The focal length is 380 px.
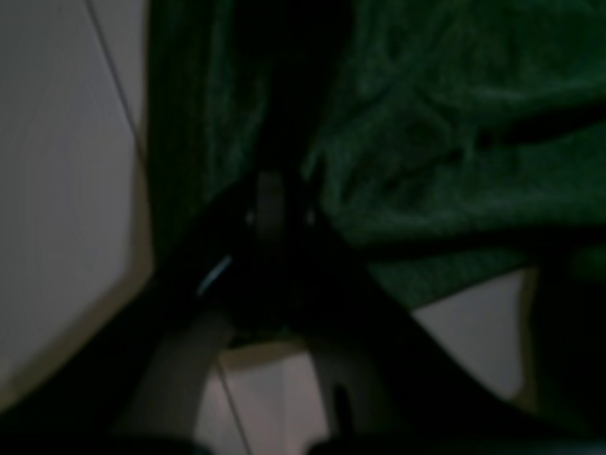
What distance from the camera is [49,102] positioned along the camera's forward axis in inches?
3.95

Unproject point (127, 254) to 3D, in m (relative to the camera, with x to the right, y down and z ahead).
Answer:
(-0.054, 0.008, 0.111)

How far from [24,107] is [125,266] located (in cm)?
5.3

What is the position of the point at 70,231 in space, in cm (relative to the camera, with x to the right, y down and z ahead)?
(-6.9, 0.1, 10.6)

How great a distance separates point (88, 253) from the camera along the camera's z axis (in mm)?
108

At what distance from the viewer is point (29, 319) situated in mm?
105

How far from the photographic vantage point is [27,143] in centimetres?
10.0

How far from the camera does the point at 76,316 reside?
4.27 inches

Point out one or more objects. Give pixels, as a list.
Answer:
- t-shirt (511, 119)

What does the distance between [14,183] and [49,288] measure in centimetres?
3.2

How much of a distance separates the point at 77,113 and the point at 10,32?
26 millimetres

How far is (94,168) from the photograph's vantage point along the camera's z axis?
10.5cm

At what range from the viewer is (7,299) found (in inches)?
4.06

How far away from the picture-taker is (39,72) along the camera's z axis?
0.323 ft

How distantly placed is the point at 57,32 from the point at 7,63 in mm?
16
